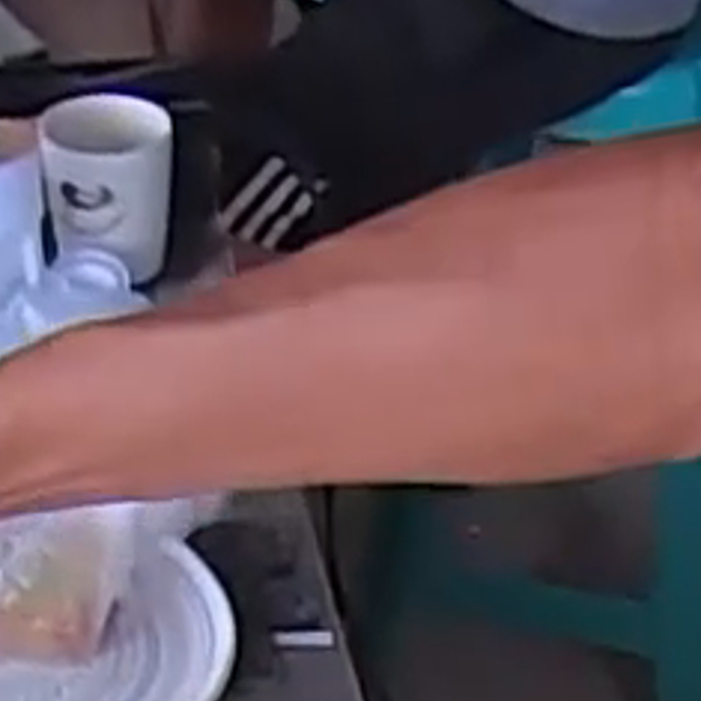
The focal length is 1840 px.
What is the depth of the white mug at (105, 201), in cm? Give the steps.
Endpoints: (136, 96), (136, 286)
True span ≈ 10.8 cm
Apparent span = 286 - 96 = 190 px
Depth = focal length * true span / apparent span = 1840 * 10.8 / 190 = 104.6 cm
